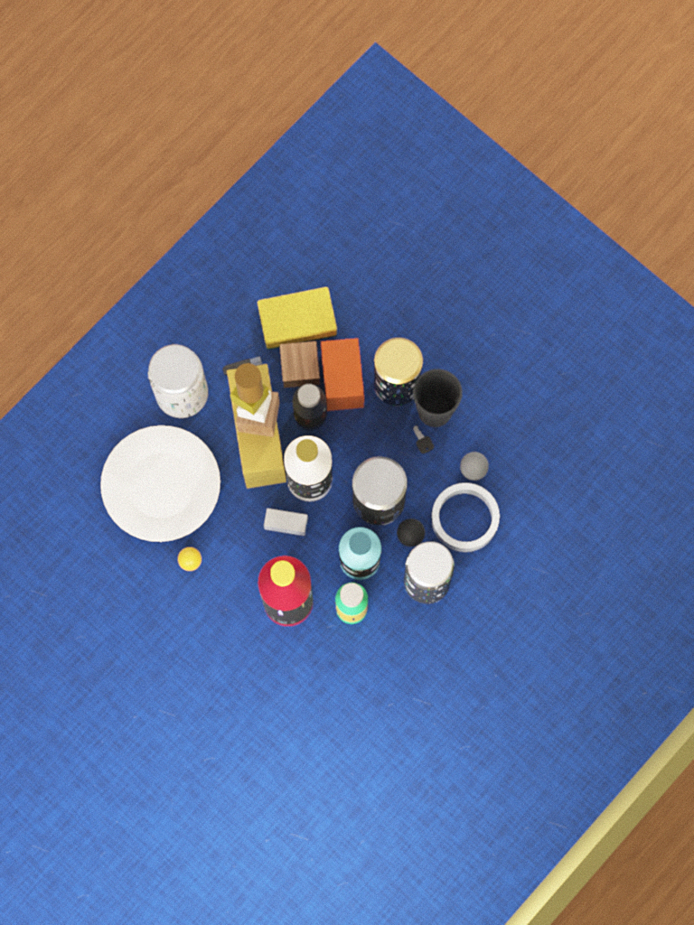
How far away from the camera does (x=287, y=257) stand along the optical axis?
2812mm

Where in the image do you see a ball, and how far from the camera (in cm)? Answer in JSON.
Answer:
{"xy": [474, 465], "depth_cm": 269.4}

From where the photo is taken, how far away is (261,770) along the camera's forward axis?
103.60 inches

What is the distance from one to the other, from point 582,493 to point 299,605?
45.6 centimetres

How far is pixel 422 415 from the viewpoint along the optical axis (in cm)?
268.9

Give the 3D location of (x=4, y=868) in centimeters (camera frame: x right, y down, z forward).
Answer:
(-46.4, 55.0, 260.1)

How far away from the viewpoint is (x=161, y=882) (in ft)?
8.516

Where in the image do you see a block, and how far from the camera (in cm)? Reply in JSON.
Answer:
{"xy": [286, 522], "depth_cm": 269.2}

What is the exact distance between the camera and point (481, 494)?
2701 mm

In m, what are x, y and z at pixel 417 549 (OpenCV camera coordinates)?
(0.094, 0.117, 2.570)

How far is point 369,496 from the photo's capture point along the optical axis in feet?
8.568

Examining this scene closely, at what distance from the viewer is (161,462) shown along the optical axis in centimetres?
273.4

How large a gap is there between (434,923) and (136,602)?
60.0 centimetres

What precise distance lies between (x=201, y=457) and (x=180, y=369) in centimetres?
15.1

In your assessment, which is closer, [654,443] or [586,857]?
[586,857]

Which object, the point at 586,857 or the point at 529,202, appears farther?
the point at 529,202

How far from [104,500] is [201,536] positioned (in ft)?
0.475

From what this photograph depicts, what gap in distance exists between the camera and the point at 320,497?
2.716m

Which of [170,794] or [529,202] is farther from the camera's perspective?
[529,202]
